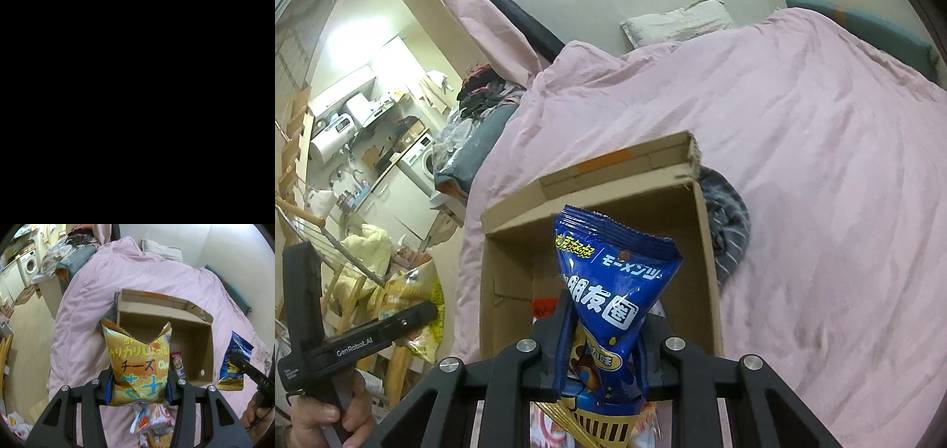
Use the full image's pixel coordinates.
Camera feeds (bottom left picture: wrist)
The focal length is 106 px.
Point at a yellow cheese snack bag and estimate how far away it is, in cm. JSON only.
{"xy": [139, 362], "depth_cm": 7.6}
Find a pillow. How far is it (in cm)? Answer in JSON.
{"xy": [161, 251], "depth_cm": 107.0}
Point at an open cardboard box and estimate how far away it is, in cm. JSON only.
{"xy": [208, 354], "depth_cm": 27.3}
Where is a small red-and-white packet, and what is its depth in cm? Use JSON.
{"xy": [178, 363], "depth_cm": 31.4}
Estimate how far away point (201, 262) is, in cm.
119.2
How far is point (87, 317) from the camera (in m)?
0.361
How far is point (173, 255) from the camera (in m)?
1.105
